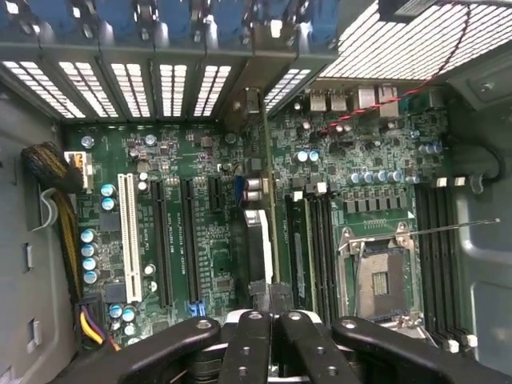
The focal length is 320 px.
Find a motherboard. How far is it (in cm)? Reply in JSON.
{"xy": [170, 254], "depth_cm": 22.6}
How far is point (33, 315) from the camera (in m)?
0.156
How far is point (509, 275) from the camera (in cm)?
25.6
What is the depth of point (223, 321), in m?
0.234
